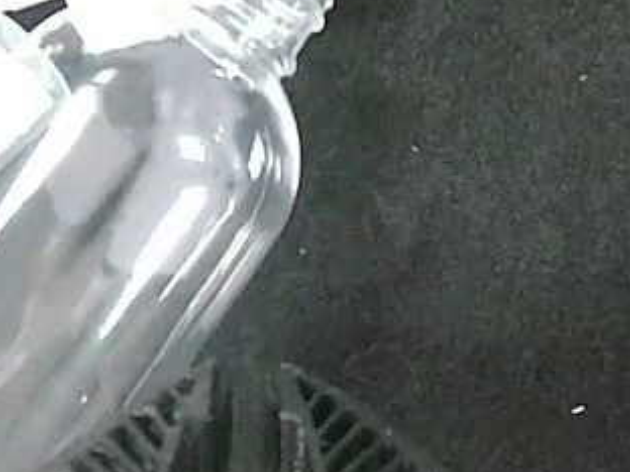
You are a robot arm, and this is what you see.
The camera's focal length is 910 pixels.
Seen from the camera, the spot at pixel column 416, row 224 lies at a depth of 16.3 cm.
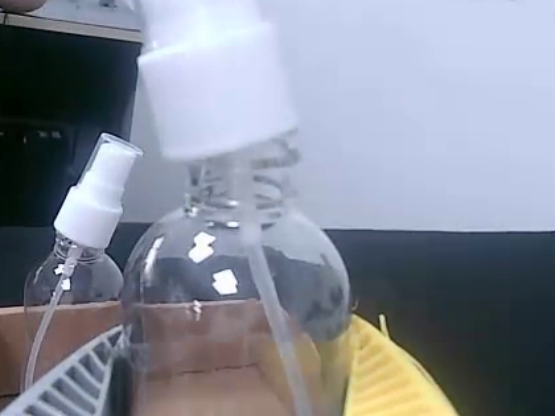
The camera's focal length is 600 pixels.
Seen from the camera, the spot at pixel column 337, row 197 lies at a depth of 115.2 cm.
